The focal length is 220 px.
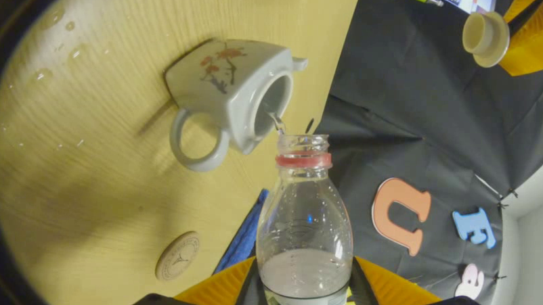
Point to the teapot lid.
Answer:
[485, 38]

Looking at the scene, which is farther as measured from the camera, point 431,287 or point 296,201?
point 431,287

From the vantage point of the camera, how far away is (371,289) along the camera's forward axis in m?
0.080

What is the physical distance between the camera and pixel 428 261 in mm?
560

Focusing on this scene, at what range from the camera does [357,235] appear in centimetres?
64.4

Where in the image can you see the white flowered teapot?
(227, 92)

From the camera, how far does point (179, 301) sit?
0.220 ft

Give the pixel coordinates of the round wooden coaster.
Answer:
[177,255]

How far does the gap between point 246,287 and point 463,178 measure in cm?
99.0

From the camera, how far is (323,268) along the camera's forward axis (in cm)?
9.5

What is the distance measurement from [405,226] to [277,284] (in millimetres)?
745

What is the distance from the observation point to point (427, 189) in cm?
70.0

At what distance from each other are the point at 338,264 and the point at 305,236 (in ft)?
0.085

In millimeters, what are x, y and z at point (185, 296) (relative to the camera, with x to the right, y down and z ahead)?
(-45, 75, 79)

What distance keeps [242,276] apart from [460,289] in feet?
3.117

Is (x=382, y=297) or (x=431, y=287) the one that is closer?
(x=382, y=297)

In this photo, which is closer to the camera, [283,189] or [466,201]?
[283,189]

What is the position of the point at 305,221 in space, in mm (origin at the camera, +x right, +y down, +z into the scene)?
(16, 38, 103)

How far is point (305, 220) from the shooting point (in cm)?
10.3

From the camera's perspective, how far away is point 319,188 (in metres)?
0.109

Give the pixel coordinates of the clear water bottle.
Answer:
[305, 234]
